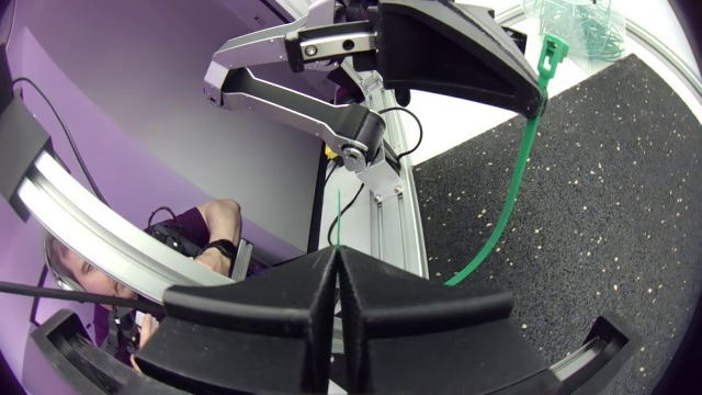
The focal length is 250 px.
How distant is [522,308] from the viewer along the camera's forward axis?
19.8 centimetres

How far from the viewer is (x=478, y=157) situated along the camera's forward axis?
0.355 m

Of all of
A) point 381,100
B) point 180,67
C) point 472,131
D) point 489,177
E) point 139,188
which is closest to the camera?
point 489,177

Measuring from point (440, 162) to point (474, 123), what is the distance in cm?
10.9

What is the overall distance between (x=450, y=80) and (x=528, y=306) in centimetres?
26.2

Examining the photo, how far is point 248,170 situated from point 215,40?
47.90 inches

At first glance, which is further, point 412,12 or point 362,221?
point 362,221

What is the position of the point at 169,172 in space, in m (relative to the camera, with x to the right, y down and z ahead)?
(-0.884, -0.064, 1.070)

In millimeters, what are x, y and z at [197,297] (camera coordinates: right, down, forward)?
(-25, 20, 36)

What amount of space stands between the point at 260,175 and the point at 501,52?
160.3 centimetres

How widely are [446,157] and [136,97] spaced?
149.2 centimetres

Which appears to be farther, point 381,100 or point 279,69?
point 279,69

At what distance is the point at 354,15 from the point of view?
16.7 cm

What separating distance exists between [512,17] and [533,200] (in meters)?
0.585

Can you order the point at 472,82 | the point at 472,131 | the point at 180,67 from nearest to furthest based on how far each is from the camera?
the point at 472,82, the point at 472,131, the point at 180,67

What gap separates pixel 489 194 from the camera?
0.310 meters

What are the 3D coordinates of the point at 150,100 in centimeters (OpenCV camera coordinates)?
(-107.1, -47.9, 104.6)

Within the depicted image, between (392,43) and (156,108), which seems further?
(156,108)

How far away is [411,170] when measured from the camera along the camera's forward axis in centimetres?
44.4

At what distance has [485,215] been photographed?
0.981ft

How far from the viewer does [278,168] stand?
1.718 m

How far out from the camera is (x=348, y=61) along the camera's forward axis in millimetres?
640

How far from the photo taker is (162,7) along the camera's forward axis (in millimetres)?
1204
